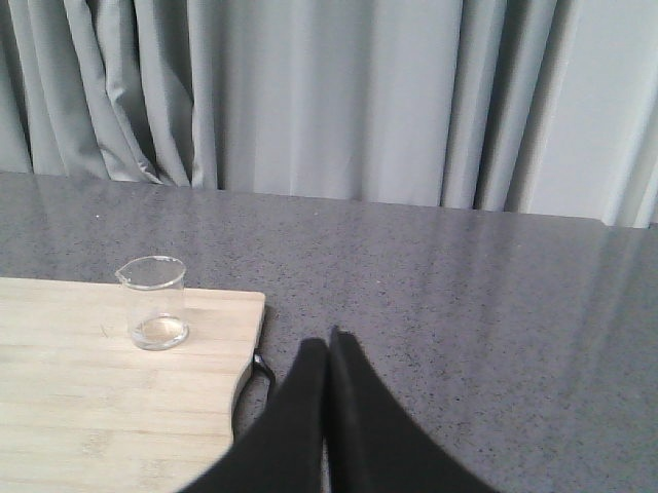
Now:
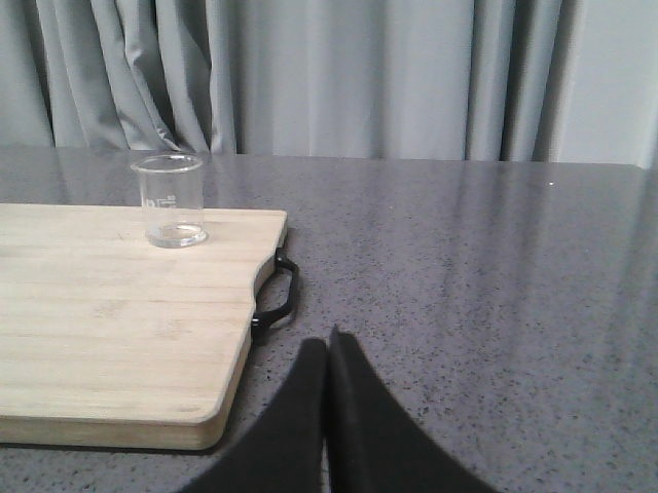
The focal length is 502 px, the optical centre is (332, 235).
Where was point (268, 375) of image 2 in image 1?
out of view
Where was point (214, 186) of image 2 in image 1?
[195, 241]
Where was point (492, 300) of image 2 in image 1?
[452, 416]
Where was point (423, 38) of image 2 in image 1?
[405, 90]
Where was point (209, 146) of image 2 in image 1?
[190, 180]
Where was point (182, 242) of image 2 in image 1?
[164, 344]
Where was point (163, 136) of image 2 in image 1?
[145, 169]
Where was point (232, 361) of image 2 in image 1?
out of view
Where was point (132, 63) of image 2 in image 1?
[113, 100]
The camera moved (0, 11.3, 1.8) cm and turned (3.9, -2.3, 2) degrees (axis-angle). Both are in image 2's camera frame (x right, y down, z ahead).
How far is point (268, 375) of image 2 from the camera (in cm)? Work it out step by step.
Same point in image 1: out of view, so can't triangulate
Depth by eye ≈ 26.8 cm
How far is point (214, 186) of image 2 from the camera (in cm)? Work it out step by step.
Same point in image 1: (195, 241)
Lens distortion: small
Without the rotation = (195, 241) rotated by (-3.9, 2.3, -2) degrees = (217, 279)
Parallax in y = 279 − 186 = 93 px
Pixels from centre = 279 − 235 = 44 px
Depth = (focal length × move down − pixels from centre × move ahead) ÷ parallax = (502 × 11.3 − 44 × 1.8) ÷ 93 = (5672.6 − 79.2) ÷ 93 = 5593.4 ÷ 93 = 60.1 cm
